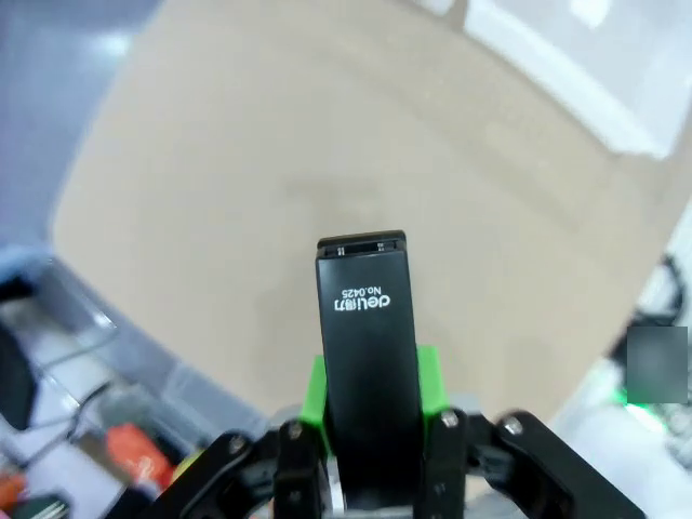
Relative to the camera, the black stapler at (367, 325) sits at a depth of 11.7 cm.
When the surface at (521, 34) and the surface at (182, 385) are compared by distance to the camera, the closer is the surface at (521, 34).
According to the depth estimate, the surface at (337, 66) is 32.1 cm from the camera.
